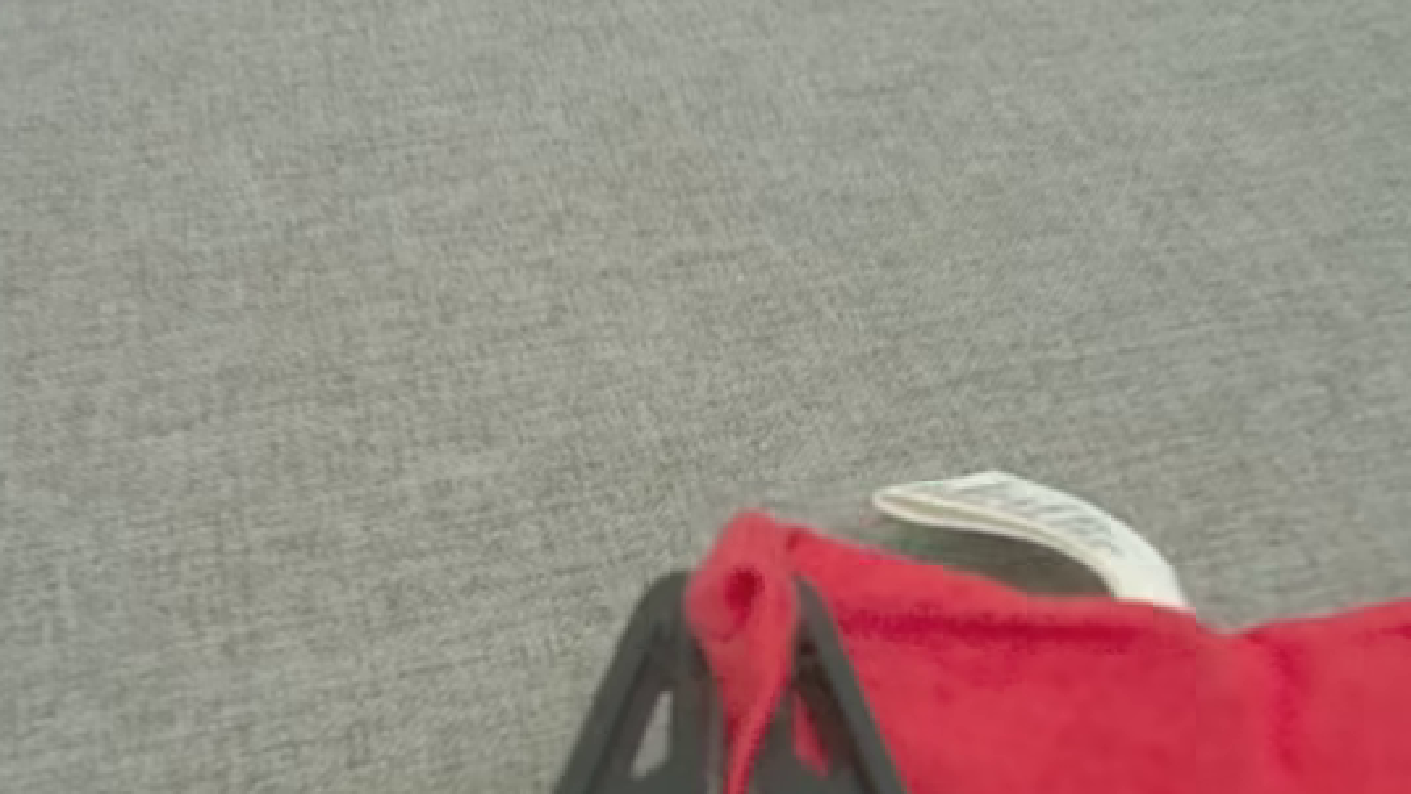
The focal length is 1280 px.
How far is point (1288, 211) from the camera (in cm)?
17.5
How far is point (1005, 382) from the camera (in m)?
0.16
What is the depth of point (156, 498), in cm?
14.3
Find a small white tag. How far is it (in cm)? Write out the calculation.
Pixel: (976, 503)
Endpoints: (917, 484), (1175, 573)
Span in pixels = √((1175 - 917)² + (573 - 484)²) = 273 px
Real span ≈ 3.0 cm
Distance from the camera = focal length × real span / span in pixels = 1280 × 3.0 / 273 = 14.1 cm
